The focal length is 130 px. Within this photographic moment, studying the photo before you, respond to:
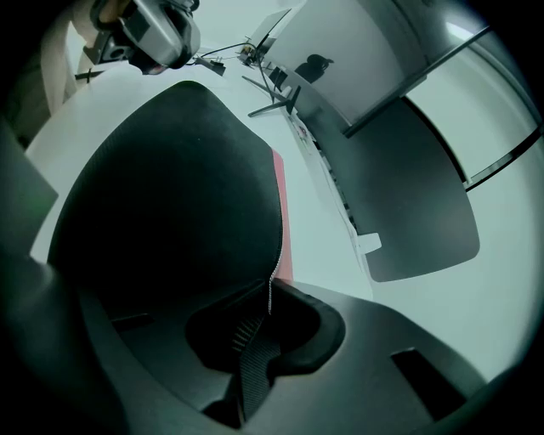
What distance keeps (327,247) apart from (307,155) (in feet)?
0.70

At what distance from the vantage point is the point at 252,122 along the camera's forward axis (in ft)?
0.72

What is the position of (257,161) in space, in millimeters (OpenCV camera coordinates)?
(-19, -74, 170)

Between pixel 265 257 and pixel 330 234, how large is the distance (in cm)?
13.8

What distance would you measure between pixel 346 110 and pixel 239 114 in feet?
0.62

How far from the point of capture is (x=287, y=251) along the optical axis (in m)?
0.15

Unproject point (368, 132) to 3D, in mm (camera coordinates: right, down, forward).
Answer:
(217, -183, 216)

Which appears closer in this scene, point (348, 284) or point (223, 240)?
point (223, 240)

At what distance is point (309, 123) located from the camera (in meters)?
0.35

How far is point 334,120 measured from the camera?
5.45 inches

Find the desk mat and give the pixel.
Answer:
(169, 196)

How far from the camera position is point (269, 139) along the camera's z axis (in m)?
0.23

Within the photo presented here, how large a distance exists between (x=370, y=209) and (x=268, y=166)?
22.8 centimetres

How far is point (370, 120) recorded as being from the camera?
109 millimetres

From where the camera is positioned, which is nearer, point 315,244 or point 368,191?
point 315,244

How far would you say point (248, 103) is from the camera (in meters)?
0.25

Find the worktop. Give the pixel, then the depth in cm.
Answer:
(319, 217), 21.4 cm

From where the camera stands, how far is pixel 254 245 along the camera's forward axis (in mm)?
133

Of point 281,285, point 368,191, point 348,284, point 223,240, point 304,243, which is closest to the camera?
point 281,285
